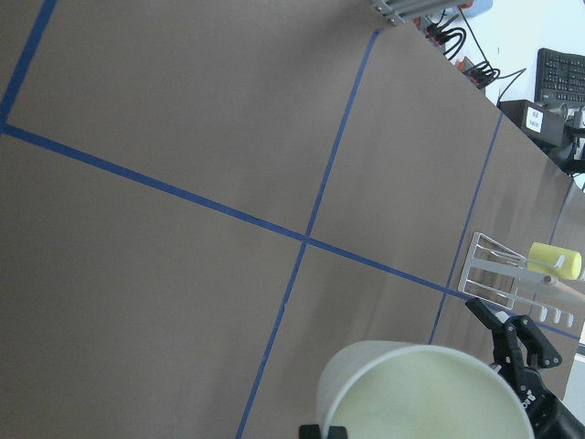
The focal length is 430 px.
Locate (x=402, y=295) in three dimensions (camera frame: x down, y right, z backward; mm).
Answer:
(138, 204, -792)

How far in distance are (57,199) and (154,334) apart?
19.4 cm

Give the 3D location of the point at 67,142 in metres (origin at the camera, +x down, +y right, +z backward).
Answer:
(-0.082, -0.233, -0.438)

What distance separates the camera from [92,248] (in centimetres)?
46.6

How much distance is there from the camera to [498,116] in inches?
35.41

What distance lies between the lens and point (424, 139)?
2.519ft

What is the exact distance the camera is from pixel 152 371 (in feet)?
1.72

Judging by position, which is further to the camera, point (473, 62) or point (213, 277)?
point (473, 62)

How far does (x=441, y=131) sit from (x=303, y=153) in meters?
0.33

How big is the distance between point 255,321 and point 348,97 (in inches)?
14.27

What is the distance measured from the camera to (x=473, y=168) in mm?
871

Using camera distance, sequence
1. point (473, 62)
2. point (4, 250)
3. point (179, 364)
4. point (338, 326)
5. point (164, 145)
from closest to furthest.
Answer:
point (4, 250)
point (164, 145)
point (179, 364)
point (338, 326)
point (473, 62)

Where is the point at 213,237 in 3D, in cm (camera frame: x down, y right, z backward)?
(2.0, -10.3, -54.9)

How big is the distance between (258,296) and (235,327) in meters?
0.05

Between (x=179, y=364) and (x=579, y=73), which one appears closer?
(x=179, y=364)

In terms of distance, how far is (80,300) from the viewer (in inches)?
18.33

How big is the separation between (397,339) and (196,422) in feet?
1.32

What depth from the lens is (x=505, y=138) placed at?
92.5 cm

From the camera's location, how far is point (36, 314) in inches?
17.41

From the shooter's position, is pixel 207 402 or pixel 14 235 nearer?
pixel 14 235

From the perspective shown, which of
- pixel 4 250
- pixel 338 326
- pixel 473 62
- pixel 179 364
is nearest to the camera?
pixel 4 250

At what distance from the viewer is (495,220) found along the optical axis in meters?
0.95

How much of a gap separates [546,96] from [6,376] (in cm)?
134.3
